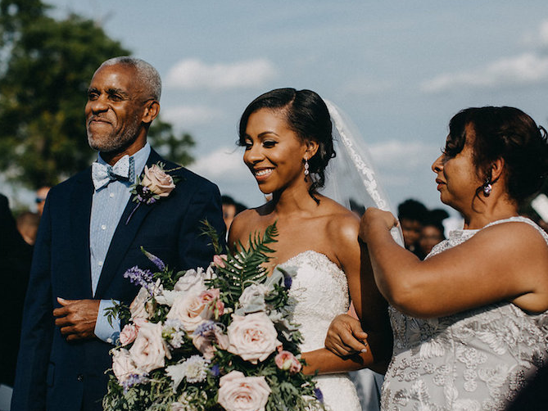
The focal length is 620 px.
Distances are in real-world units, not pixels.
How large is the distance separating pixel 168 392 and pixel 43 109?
32012mm

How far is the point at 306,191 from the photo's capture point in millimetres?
3585

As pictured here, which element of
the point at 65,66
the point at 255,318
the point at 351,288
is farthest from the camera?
the point at 65,66

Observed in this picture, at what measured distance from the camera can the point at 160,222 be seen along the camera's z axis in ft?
10.9

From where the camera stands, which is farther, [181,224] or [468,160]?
[181,224]

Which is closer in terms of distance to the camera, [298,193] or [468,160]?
[468,160]

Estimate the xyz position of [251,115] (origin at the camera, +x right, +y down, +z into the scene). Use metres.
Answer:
(-0.13, -0.50, 3.48)

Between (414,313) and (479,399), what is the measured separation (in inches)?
17.8

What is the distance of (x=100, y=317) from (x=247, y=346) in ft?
3.55

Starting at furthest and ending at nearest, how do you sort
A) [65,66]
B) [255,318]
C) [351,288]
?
[65,66], [351,288], [255,318]

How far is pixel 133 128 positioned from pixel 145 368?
160 centimetres

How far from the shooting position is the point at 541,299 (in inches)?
94.8

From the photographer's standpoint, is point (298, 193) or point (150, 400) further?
point (298, 193)

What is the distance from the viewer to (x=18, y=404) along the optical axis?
3.25 m

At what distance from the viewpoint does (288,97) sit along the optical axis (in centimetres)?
351

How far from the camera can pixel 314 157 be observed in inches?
141

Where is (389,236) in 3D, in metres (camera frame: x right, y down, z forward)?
(0.50, 0.13, 2.68)

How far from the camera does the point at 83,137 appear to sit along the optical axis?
103 feet

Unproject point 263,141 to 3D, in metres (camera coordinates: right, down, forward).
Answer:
(-0.06, -0.35, 3.39)

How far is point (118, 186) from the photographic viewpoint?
3.53m

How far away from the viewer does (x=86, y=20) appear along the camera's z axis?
114 ft

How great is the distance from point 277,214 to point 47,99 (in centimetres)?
3085

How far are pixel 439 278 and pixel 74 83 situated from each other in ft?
108
